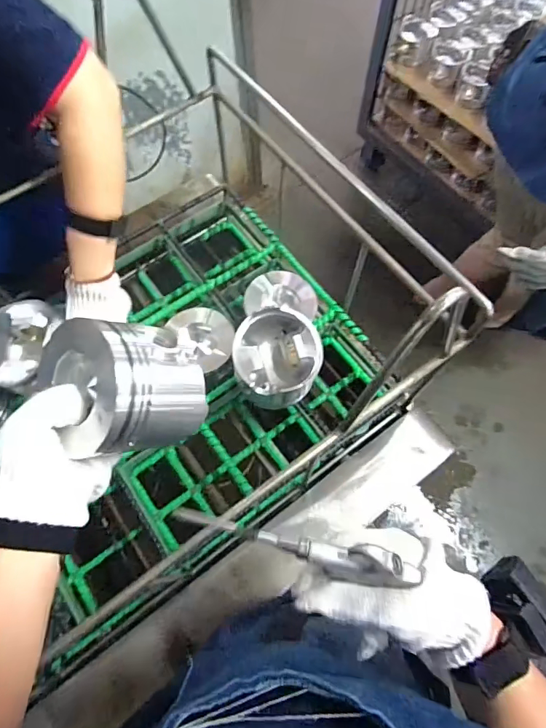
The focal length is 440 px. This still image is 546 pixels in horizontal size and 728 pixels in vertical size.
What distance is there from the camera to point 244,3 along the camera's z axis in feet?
3.704

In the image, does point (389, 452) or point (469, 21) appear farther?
point (469, 21)

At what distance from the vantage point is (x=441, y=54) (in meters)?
1.329

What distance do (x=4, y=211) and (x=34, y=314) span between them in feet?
0.651

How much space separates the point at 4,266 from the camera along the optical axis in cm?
66.7

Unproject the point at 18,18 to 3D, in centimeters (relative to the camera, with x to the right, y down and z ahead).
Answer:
(-27.6, -37.4, 48.0)

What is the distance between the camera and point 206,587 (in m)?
0.598

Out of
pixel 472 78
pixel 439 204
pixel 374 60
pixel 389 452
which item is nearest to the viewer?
pixel 389 452

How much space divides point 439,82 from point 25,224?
1.280 metres

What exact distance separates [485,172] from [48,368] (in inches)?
57.12

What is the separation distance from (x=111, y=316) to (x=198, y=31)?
98.6 centimetres

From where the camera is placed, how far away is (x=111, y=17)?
997 millimetres

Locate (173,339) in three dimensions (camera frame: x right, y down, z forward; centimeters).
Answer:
(-8.9, -2.2, 39.8)

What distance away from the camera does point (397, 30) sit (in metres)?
1.367

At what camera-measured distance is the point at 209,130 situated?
1339 millimetres

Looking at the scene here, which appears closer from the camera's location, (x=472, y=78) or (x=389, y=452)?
(x=389, y=452)

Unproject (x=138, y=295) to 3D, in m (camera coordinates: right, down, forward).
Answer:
(-0.244, -0.125, 0.806)

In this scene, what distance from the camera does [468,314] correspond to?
0.458 metres

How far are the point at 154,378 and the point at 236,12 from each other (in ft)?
3.949

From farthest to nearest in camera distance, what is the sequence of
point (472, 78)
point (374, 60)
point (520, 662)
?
point (374, 60) > point (472, 78) > point (520, 662)

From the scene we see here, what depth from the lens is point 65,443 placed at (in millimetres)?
357

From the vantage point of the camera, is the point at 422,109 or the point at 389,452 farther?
the point at 422,109

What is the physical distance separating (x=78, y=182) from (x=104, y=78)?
10.7 centimetres
